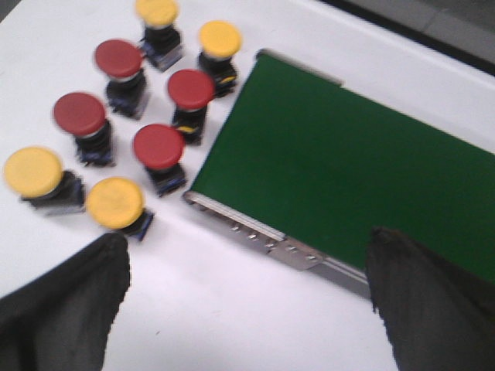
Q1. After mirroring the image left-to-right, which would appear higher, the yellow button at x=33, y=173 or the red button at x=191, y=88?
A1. the red button

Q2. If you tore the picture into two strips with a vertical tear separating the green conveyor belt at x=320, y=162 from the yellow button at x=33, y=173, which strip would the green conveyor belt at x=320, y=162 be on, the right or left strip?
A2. right

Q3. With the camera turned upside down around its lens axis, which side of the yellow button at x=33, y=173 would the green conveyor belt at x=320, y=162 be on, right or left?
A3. left

